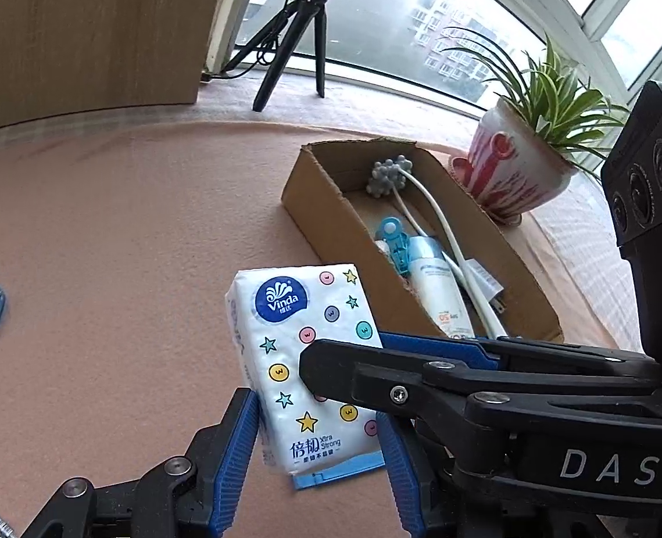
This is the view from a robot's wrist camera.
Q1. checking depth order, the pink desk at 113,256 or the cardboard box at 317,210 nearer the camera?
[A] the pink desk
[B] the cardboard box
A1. A

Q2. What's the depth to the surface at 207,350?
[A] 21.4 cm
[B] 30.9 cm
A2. A

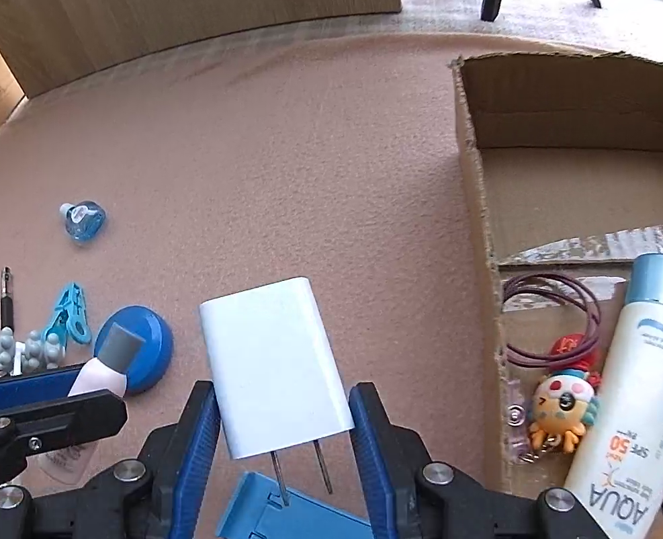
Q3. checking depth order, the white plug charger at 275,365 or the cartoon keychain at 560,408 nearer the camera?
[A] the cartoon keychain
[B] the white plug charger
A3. B

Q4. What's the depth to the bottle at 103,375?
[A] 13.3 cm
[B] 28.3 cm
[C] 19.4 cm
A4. A

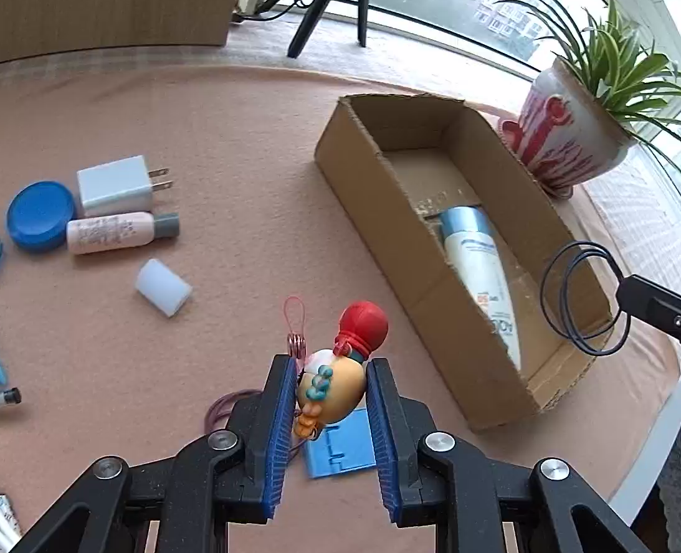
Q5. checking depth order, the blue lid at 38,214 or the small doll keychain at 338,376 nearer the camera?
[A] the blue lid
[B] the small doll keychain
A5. B

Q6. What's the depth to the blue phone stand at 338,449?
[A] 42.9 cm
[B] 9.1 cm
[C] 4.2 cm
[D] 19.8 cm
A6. D

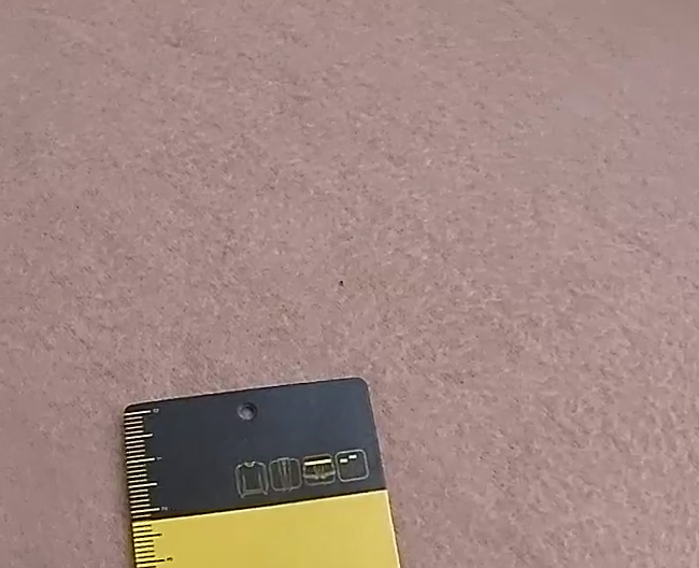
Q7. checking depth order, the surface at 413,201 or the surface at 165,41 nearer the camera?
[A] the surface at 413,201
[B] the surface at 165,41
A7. A

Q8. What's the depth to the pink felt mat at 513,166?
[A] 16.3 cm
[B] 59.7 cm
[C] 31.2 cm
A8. A

